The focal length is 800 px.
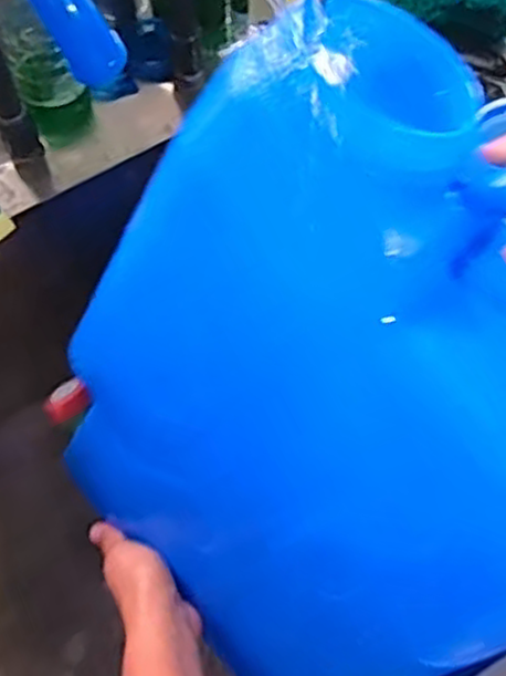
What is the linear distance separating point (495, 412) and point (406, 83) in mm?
180

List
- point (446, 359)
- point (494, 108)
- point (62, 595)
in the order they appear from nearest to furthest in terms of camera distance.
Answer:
point (446, 359)
point (494, 108)
point (62, 595)

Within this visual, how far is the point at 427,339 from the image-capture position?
40.4 cm

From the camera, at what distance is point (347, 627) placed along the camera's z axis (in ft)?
1.660

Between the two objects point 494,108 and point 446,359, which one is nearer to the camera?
point 446,359

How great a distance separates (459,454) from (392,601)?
0.116 metres

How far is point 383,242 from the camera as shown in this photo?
0.396 m

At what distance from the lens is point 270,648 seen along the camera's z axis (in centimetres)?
56.4

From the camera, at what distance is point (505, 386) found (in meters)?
0.402

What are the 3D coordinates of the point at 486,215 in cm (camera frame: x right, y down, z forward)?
(11.8, -6.3, 40.7)

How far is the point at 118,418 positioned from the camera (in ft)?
1.823

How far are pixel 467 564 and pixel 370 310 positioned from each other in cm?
14.0

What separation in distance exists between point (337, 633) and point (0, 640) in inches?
18.02

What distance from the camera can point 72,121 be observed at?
64.7cm

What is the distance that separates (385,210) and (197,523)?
0.264 metres

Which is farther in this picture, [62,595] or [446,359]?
[62,595]

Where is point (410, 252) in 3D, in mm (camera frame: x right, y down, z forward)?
(78, -43, 401)

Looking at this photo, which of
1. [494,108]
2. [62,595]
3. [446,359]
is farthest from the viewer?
[62,595]

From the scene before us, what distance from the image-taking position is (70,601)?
851mm

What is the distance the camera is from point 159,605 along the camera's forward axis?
55.2 centimetres

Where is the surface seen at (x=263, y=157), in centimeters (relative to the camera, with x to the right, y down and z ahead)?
(0.5, -8.9, 38.9)

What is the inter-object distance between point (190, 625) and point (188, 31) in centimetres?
43.2
